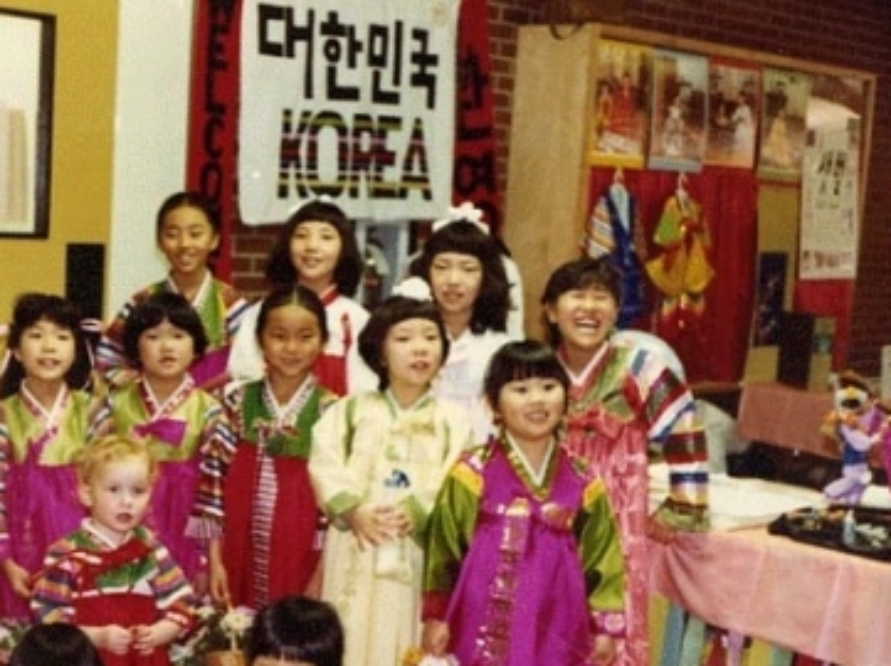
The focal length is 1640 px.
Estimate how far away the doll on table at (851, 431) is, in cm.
416.4
